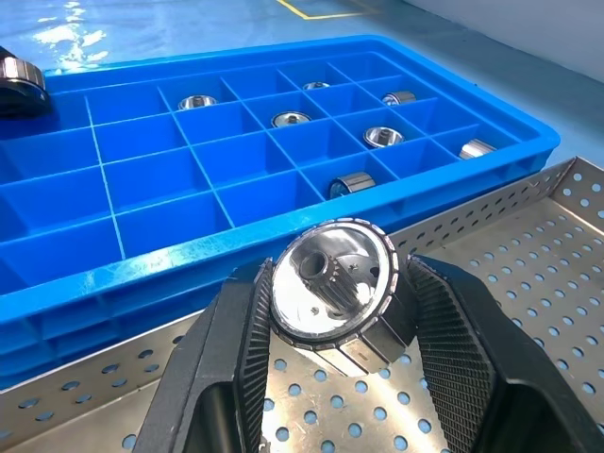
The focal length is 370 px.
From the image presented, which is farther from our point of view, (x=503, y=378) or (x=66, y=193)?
(x=66, y=193)

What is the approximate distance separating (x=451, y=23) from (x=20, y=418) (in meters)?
0.78

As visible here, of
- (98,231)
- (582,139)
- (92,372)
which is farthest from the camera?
(582,139)

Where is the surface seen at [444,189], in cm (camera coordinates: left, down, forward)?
(-9.3, -2.4, 23.6)

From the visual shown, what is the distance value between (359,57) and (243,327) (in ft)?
1.32

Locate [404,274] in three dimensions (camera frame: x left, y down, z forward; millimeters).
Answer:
(-24, 11, 85)

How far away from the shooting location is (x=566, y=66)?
1.739 ft

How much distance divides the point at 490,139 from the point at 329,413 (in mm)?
247

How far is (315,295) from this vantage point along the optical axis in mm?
87

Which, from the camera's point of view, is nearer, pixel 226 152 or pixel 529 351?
pixel 529 351

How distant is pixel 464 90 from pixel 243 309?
1.051 feet

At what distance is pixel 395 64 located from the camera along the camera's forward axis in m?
0.38

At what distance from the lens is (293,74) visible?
39.0 cm

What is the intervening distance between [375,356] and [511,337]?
0.03m

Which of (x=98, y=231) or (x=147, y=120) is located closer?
(x=98, y=231)

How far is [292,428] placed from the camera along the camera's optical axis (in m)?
0.17

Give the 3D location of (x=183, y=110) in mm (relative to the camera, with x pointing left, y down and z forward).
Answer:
(91, -93, 298)

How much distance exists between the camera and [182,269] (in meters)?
0.17

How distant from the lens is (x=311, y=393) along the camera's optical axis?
0.602 ft

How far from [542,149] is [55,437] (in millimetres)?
334

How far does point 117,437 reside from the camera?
0.17 m

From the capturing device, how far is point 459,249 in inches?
10.21

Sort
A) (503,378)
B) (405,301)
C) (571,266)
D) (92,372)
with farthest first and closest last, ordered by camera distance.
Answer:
(571,266) → (92,372) → (405,301) → (503,378)
